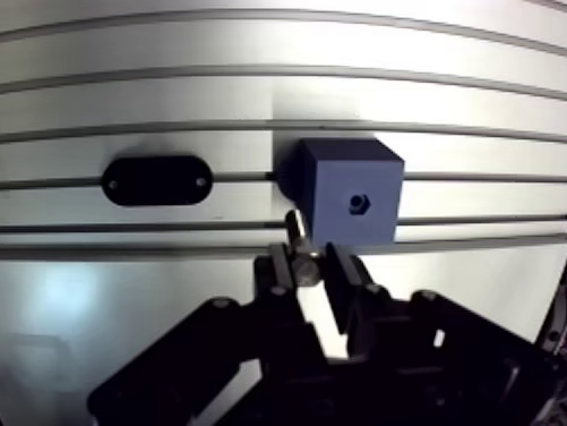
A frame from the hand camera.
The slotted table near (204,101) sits 370 mm from the camera.
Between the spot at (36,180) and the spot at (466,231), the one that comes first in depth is the spot at (36,180).
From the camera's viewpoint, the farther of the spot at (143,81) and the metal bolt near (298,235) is the spot at (143,81).
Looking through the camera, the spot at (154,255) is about 420 mm away.
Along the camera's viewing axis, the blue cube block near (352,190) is 347 mm out.
